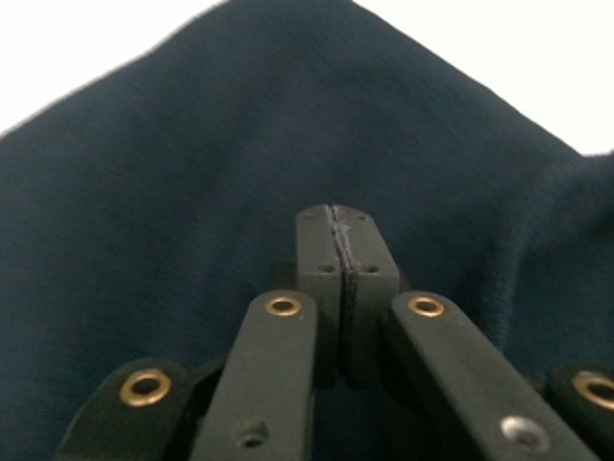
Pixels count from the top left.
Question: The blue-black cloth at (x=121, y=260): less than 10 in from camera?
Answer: Yes

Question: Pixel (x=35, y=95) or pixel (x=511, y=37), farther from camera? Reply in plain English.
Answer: Pixel (x=511, y=37) is farther.

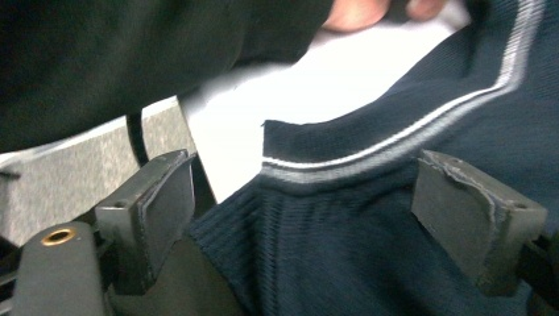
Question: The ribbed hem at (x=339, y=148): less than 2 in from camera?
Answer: No

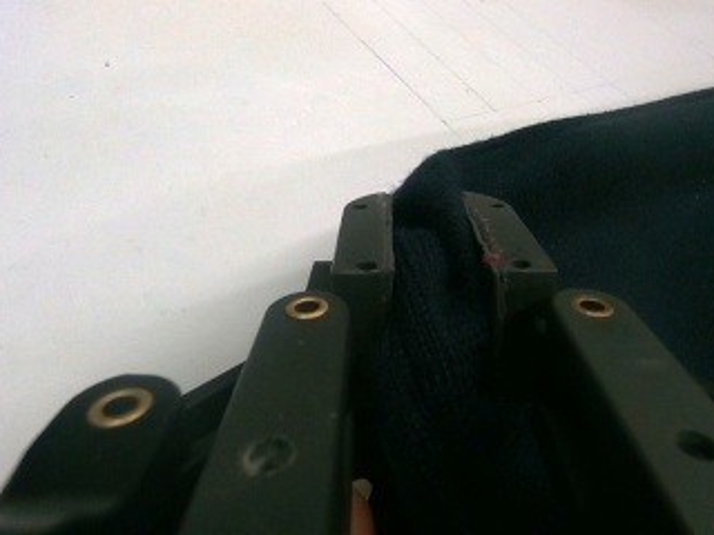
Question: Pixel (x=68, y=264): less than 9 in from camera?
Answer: Yes

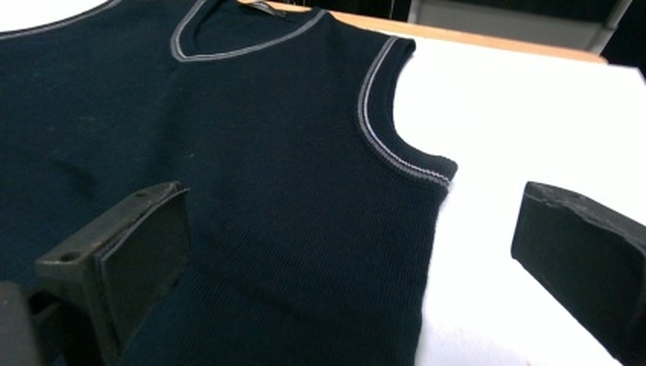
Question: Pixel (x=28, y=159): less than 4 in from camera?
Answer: No

